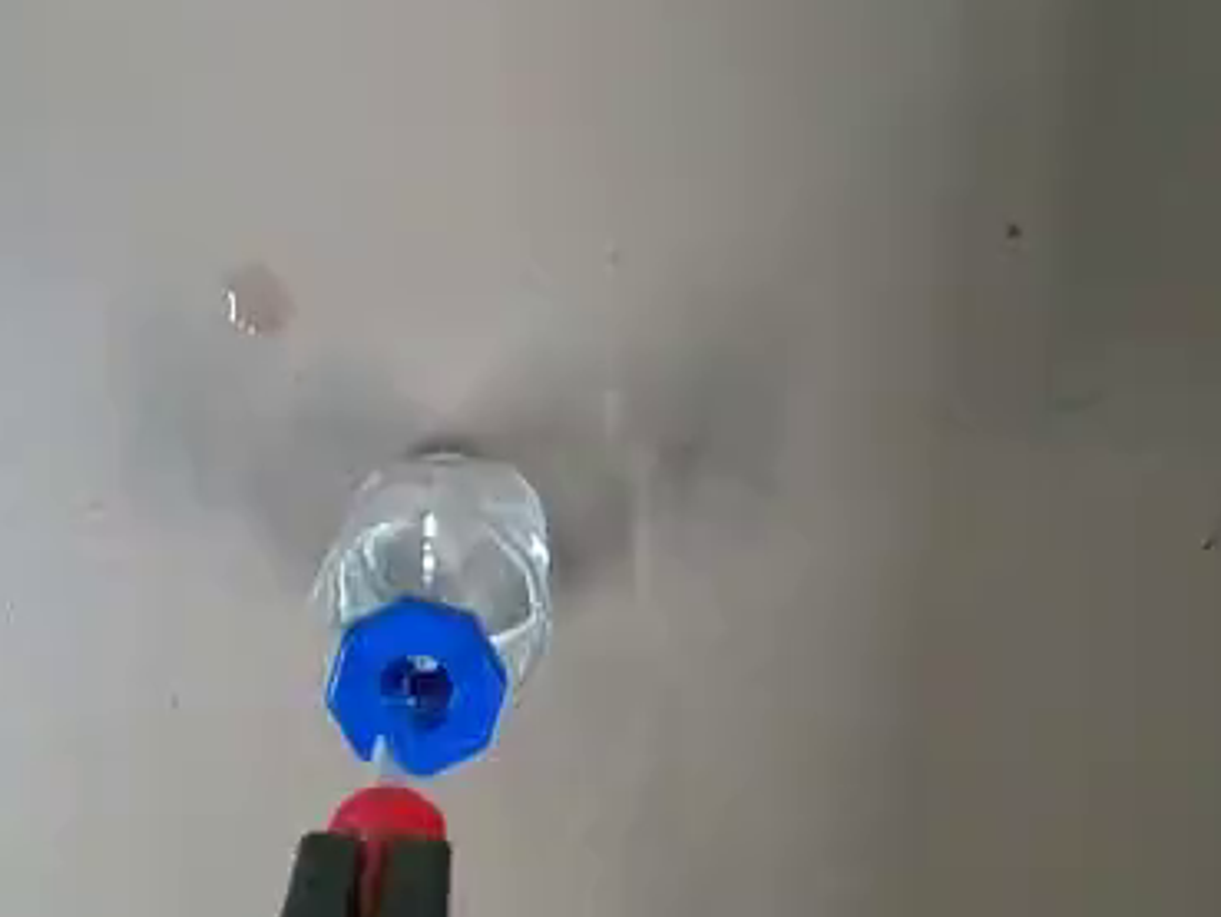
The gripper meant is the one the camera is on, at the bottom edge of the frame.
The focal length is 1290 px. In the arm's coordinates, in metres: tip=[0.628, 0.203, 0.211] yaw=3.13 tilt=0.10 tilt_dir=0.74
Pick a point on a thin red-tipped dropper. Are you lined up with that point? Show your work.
Thin red-tipped dropper: pixel (385, 819)
Where the gripper would land: (445, 633)
Error right in the image ≈ 0.000 m
Error up in the image ≈ 0.008 m, ignoring height (the point only appears below the landing spot because of the viewpoint)
Image right, in the arm's axes = (cos(yaw), sin(yaw)) = (cos(3.13), sin(3.13)) = (-1.000, 0.012)
Image up, in the arm's axes = (-sin(yaw), cos(yaw)) = (-0.012, -1.000)
Move = error right · image right + error up · image up = 0.000 · (-1.000, 0.012) + 0.008 · (-0.012, -1.000) = (0.000, -0.008) m
New position = tip + move = (0.628, 0.203) + (0.000, -0.008) = (0.628, 0.195) m
Distance to move = √(0.000² + (-0.008)²) = 0.008 m
Lined up (within 0.02 m)? 0.008 < 0.02, so yes
